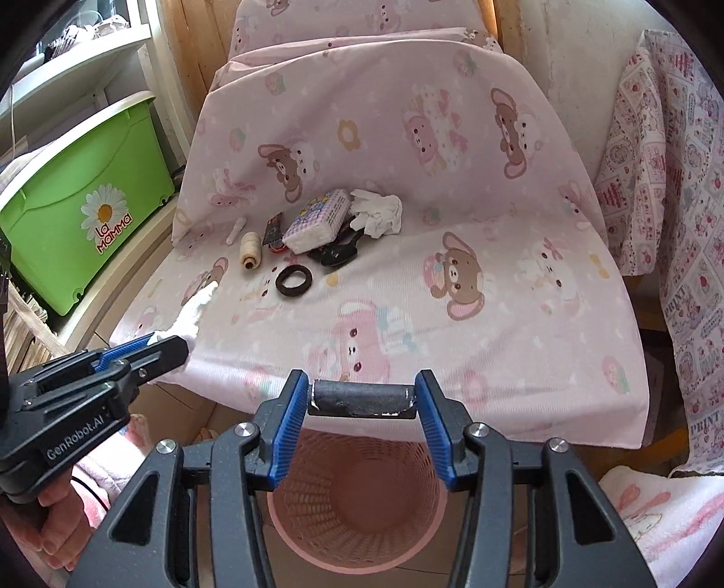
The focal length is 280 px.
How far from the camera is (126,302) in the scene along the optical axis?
0.38 m

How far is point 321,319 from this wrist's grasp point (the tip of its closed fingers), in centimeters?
9.7

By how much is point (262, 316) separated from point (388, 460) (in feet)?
1.38

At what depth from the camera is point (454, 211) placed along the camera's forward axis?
0.28m

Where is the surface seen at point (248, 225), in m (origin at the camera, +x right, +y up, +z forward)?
(-0.156, 0.109, 0.350)

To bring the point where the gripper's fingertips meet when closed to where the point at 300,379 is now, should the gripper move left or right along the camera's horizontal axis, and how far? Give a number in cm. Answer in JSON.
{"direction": "left", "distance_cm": 2.7}

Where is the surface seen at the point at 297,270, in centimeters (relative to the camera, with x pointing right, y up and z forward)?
(-6.2, 3.3, 26.0)

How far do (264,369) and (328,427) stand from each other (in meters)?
0.06

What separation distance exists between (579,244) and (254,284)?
0.34 metres

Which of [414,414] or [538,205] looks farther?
[538,205]

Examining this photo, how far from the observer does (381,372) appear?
0.586 ft

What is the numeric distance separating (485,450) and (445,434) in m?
0.01

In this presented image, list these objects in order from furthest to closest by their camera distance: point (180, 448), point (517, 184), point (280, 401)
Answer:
point (517, 184) > point (280, 401) > point (180, 448)

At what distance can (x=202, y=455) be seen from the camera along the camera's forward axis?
6.6 cm

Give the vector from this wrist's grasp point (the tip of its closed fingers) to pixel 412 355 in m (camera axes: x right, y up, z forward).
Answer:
(0.032, 0.003, 0.054)

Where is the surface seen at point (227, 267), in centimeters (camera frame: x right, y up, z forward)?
(-15.5, 4.3, 29.2)

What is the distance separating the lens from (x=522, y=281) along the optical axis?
20.7cm

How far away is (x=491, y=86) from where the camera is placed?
187 mm

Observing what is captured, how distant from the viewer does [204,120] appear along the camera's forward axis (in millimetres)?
249

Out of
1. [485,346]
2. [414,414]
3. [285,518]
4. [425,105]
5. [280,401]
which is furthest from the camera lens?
[285,518]

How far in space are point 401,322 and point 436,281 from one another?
5.0 cm

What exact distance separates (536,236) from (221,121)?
380 mm

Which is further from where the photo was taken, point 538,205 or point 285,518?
point 285,518

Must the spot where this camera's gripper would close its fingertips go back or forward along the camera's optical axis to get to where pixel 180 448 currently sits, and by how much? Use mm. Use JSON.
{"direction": "back", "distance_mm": 66}

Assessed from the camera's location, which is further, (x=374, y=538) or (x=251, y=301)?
(x=374, y=538)

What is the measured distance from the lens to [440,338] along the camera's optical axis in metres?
0.19

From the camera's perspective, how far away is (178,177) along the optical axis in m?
0.51
